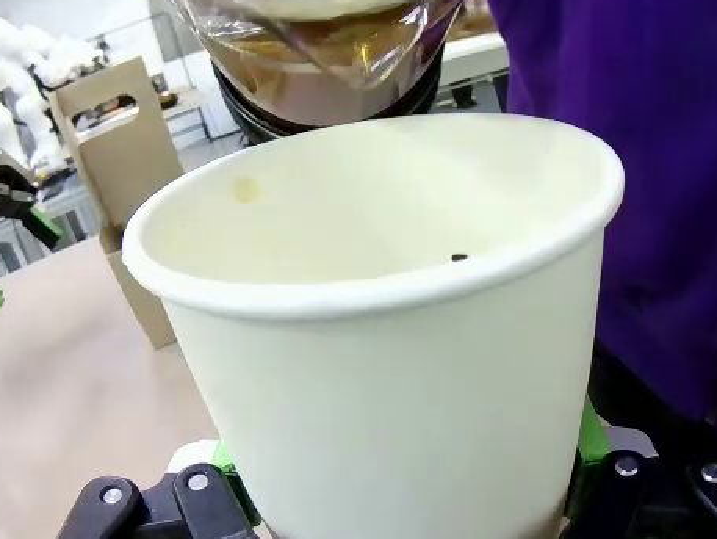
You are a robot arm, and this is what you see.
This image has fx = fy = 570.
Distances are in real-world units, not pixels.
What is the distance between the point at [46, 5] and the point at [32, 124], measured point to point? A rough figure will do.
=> 374 centimeters.
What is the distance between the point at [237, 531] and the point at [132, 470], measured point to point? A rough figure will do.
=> 28 centimeters.
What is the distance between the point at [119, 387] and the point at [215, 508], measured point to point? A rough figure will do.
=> 37 centimeters.
